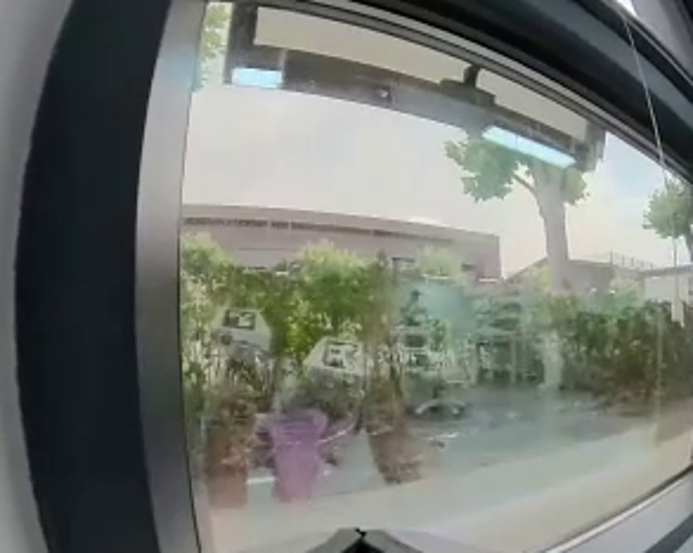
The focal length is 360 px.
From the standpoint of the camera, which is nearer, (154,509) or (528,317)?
(154,509)

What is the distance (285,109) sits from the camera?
30.8 cm

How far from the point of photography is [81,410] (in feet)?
0.31

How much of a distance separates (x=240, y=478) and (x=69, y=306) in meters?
0.21

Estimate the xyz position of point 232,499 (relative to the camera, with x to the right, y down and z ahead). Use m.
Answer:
(-0.092, 0.172, 0.237)

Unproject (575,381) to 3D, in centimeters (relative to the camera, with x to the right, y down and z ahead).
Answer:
(28.1, 11.8, 37.5)

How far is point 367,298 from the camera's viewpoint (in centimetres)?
30.7

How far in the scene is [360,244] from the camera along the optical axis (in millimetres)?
313

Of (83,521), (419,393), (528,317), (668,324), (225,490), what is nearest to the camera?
(83,521)

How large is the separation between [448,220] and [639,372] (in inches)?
15.28

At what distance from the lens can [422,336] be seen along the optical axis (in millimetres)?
319

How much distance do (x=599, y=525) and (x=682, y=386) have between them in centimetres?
33.2

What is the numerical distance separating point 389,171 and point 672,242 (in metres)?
0.56

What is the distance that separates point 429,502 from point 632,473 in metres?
0.37

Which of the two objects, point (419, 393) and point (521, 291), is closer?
point (419, 393)

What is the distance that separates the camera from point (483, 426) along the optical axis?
0.32m

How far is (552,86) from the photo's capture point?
1.280ft

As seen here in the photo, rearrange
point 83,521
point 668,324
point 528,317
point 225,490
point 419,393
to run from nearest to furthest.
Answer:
point 83,521 → point 225,490 → point 419,393 → point 528,317 → point 668,324

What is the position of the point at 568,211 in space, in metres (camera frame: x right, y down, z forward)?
(0.274, -0.091, 0.411)

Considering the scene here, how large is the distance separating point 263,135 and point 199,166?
59 mm

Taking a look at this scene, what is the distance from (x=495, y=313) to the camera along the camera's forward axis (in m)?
0.35

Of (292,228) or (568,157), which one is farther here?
(568,157)

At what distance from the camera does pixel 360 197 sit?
32.0cm
